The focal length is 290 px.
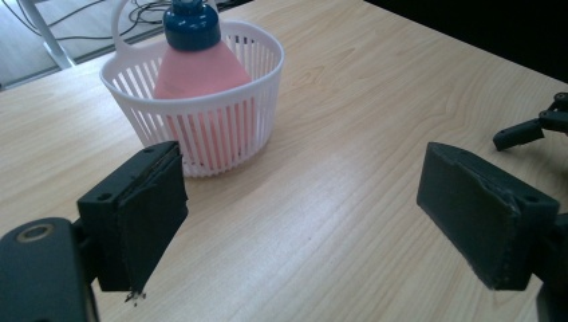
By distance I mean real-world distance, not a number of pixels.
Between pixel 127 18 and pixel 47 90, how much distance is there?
1.638 m

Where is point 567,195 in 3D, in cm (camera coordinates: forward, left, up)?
(27.5, -27.0, -3.2)

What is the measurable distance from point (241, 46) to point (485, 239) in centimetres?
26.2

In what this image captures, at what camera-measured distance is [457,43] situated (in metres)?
0.446

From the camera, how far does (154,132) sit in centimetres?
22.0

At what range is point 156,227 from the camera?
8.0 cm

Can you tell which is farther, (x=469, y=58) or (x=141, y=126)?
(x=469, y=58)

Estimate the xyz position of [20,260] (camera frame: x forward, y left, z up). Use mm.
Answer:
(55, 50, -19)

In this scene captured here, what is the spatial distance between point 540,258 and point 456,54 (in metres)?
0.448

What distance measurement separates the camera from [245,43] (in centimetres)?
27.8

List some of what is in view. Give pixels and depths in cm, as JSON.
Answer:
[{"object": "pink bottle", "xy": [201, 71], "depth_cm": 20.5}, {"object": "white slatted basket", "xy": [201, 114], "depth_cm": 20.9}, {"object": "blue cap", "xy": [192, 23], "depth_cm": 18.8}]

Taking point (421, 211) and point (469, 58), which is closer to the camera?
point (421, 211)

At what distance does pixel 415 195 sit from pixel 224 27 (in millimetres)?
236

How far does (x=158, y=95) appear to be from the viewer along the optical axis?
224 mm

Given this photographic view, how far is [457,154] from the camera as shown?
8.8 centimetres

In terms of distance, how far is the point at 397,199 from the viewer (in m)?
0.266

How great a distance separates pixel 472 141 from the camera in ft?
1.043

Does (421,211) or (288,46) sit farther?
(288,46)
